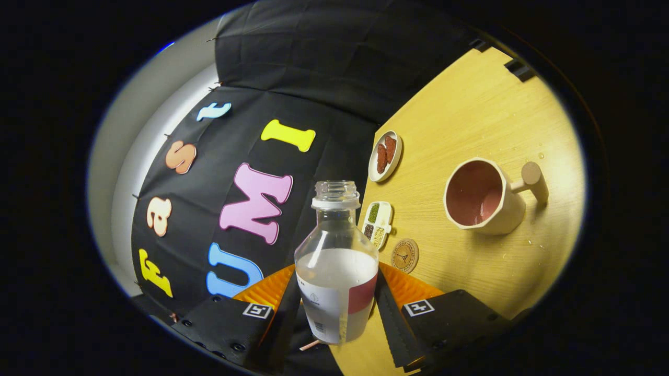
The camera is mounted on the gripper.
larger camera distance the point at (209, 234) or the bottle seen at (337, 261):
the point at (209, 234)
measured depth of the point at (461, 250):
213 millimetres
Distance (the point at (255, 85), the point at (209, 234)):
1121 millimetres
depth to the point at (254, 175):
716 millimetres
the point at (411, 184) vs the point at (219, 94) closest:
the point at (411, 184)
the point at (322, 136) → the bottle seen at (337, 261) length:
883 millimetres
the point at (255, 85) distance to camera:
862 millimetres
